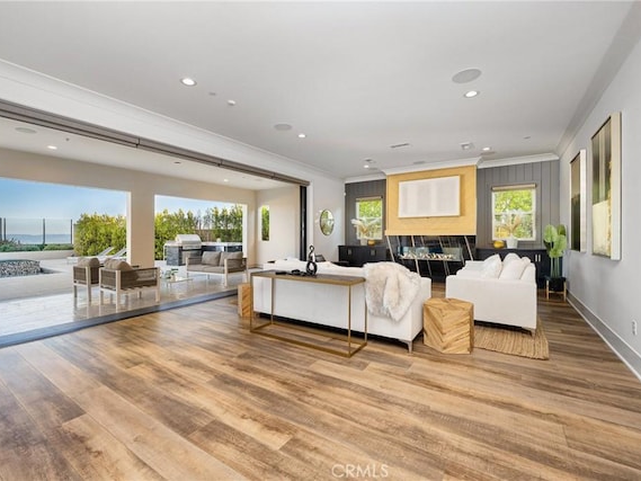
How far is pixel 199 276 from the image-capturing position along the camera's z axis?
855 cm

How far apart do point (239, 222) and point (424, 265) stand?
296 inches

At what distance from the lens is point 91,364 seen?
9.03ft

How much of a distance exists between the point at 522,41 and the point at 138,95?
4.10m

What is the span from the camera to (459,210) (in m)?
7.01

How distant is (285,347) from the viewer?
326 centimetres

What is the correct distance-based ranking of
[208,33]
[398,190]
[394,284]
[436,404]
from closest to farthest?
[436,404] → [208,33] → [394,284] → [398,190]

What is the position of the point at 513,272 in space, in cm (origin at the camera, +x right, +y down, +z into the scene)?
(247, 41, 397)

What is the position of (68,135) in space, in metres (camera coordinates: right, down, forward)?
(-4.22, -1.75, 5.01)

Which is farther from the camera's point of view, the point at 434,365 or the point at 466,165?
the point at 466,165

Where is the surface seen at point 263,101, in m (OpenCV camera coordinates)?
(-0.74, -1.78, 3.92)

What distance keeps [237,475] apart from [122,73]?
377cm

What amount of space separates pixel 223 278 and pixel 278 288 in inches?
166

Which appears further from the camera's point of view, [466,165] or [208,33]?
[466,165]

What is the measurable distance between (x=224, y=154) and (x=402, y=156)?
3.71 m

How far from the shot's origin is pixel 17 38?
103 inches

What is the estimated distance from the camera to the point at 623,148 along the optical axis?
2.93 metres

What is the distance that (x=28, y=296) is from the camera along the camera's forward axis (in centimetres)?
554

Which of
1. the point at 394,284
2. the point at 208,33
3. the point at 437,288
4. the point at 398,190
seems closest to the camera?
the point at 208,33

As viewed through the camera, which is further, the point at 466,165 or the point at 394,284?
the point at 466,165

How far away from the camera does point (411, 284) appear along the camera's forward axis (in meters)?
3.18

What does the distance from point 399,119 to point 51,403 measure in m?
4.94

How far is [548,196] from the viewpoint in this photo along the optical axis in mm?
6678
